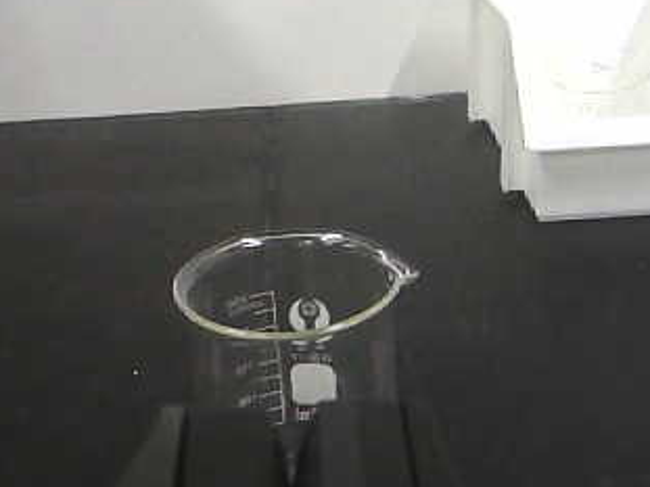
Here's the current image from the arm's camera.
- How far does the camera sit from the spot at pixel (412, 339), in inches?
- 19.3 in
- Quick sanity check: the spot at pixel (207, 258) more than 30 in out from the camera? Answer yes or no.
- no
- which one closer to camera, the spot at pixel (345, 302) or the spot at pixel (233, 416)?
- the spot at pixel (233, 416)
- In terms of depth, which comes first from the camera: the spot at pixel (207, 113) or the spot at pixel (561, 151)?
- the spot at pixel (561, 151)
